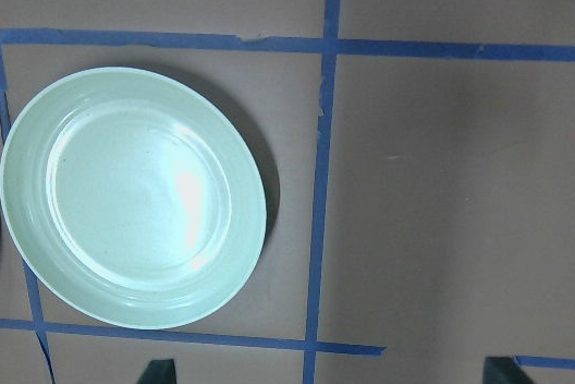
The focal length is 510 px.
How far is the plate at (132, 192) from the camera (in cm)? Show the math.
True size ≈ 19.6 cm
Opposite edges: (1, 198), (264, 198)
Apparent size = 264 − 1 = 263 px
Depth = focal length × true size ÷ apparent size = 510 × 19.6 ÷ 263 = 38.0 cm
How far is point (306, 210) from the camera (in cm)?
38.8
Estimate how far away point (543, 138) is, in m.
0.354
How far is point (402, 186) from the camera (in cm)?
37.5
